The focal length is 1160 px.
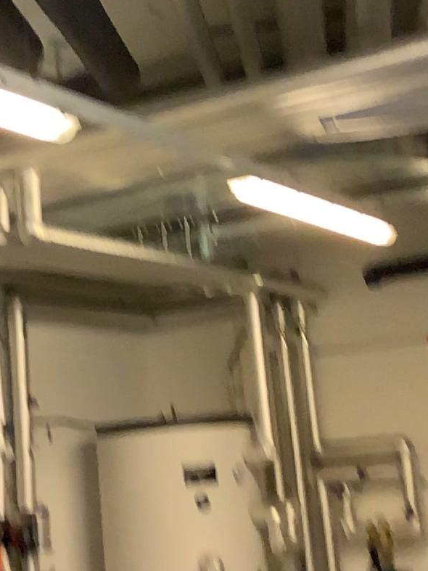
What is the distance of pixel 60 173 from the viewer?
4.91m

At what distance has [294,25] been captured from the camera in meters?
4.40

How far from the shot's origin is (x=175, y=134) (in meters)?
4.80

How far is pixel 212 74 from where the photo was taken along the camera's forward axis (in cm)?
456
